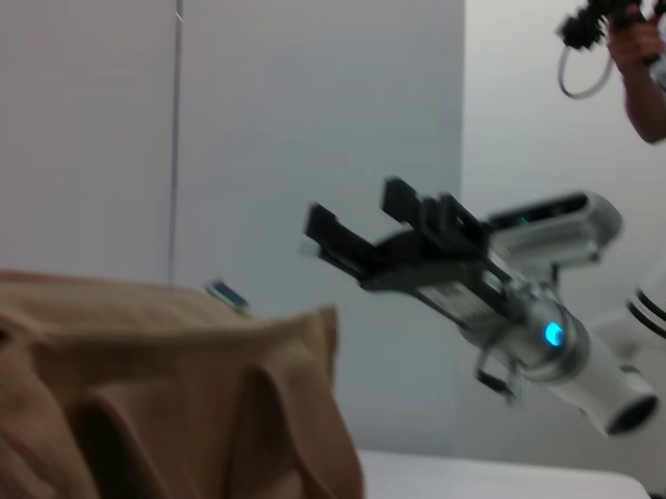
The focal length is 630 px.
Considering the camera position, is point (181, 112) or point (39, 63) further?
point (181, 112)

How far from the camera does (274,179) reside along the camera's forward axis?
0.979 meters

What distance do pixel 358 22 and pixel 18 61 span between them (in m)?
0.492

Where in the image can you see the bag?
(156,395)

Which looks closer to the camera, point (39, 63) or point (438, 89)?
point (39, 63)

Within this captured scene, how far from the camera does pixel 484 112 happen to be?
1769mm

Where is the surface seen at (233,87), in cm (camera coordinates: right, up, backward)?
(-14.5, 26.0, -100.2)

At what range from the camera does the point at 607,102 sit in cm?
168.8

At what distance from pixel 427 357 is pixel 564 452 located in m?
0.846

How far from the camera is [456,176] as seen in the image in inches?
35.74

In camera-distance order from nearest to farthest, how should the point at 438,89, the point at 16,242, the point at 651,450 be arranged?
the point at 16,242
the point at 438,89
the point at 651,450

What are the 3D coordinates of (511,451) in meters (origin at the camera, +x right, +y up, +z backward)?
(0.462, -0.499, -1.595)

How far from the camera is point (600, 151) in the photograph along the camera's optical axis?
1.687 meters

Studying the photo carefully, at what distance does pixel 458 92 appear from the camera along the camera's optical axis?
90.9 centimetres

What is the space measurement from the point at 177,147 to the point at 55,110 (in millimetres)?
311

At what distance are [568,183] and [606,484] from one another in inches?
43.00

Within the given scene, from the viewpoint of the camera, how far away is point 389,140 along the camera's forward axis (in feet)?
3.061

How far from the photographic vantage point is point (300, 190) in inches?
38.10
